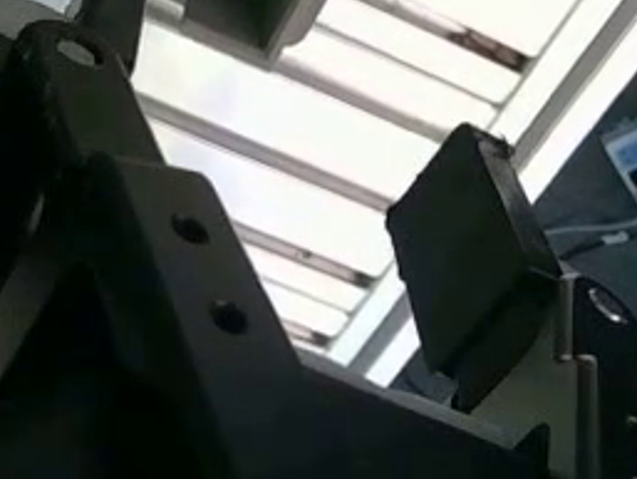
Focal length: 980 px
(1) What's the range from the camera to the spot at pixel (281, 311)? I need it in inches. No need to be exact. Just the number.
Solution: 18
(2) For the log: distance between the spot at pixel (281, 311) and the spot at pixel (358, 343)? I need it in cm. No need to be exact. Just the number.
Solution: 4
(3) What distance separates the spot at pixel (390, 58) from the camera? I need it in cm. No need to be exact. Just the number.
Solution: 37
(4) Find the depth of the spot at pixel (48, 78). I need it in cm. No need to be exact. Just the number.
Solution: 10
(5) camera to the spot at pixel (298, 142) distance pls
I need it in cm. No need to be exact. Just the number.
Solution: 39
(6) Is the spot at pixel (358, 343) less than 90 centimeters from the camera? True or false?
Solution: True
